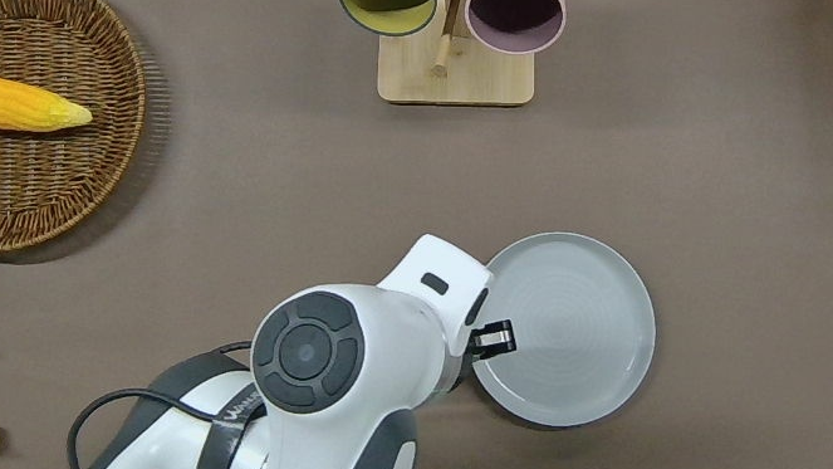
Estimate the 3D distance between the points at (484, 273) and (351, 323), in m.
0.159
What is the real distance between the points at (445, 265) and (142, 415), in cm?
22.7
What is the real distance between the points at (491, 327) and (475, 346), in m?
0.045
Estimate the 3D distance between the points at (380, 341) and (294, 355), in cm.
4.9
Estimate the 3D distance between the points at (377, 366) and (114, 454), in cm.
17.3
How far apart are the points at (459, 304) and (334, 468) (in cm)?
16.0
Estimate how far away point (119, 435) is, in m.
0.540
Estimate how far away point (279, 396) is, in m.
0.496
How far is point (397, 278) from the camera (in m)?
0.648
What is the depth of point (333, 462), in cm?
51.3
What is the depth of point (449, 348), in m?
0.621
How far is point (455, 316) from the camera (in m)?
0.632
